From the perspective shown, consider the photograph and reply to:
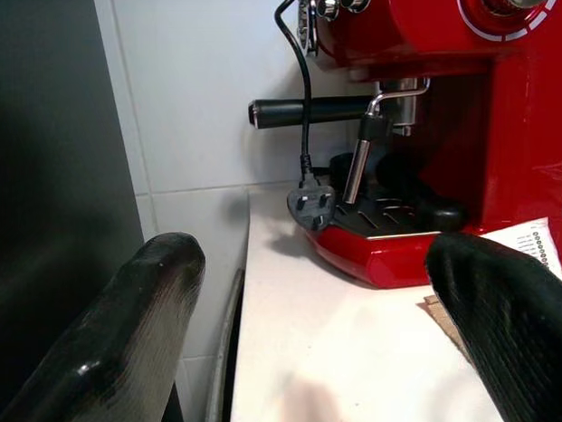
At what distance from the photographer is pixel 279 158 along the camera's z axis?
522 millimetres

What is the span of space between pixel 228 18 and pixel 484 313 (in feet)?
1.584

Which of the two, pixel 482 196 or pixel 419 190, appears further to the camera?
pixel 419 190

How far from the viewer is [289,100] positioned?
36.6cm

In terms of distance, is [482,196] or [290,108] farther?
[290,108]

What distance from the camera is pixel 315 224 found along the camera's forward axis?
1.132 ft

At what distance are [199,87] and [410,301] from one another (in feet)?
1.220

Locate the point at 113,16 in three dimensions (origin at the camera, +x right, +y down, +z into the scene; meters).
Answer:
(-0.210, -0.244, 0.462)

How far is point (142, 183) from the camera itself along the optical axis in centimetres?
52.7

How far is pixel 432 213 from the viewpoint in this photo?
326 mm

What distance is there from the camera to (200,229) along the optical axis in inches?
21.72

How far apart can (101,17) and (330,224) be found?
388mm

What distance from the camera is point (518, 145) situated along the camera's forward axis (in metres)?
0.287

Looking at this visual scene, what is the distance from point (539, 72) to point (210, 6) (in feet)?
1.223

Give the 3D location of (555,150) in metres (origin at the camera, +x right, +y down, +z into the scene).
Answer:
(0.218, -0.048, 0.288)

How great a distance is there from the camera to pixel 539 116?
279mm

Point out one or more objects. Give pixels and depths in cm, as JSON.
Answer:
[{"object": "dangling plug", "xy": [310, 205], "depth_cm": 34.7}]

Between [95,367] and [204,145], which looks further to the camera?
[204,145]
